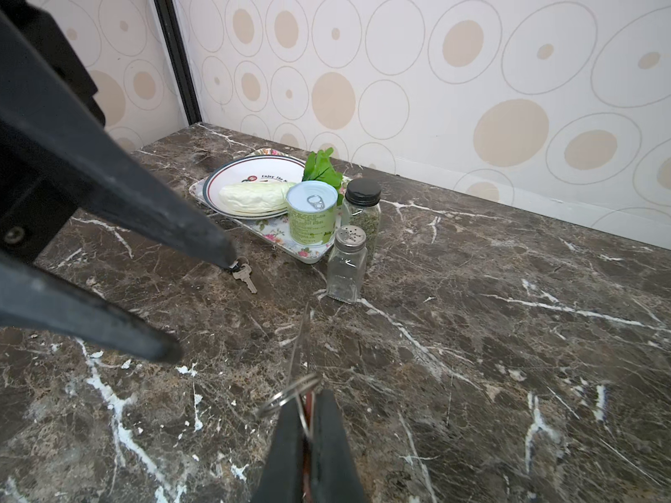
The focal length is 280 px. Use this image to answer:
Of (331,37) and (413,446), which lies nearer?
(413,446)

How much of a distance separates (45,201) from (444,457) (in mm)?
312

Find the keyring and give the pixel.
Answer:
(299, 387)

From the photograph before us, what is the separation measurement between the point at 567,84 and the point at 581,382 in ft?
1.258

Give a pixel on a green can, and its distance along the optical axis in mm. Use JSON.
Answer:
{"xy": [310, 212], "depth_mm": 382}

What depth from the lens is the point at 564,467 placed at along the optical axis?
25.6cm

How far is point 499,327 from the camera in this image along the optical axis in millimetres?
348

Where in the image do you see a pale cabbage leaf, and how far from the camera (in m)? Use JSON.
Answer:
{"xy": [256, 195], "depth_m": 0.433}

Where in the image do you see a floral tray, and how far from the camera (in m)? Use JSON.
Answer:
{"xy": [277, 231], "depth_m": 0.440}

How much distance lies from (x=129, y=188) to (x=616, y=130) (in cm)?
61.1

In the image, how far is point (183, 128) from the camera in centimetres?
78.6

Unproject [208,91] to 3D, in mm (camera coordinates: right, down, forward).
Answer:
(-348, -407, 729)

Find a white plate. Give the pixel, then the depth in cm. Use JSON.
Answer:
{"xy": [229, 175], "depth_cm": 52.4}

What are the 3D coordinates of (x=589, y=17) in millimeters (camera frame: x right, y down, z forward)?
(324, -283, 393)

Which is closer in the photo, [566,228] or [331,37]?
[566,228]

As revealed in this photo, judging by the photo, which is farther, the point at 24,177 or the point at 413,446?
the point at 413,446

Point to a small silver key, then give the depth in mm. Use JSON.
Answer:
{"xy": [245, 277], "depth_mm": 374}

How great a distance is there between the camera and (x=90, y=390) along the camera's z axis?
0.262m

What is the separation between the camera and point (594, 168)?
480mm

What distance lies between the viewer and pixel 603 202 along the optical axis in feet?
1.644

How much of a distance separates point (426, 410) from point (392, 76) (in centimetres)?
51.0

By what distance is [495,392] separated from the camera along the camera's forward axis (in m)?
0.295

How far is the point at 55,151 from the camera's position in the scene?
2.16 inches
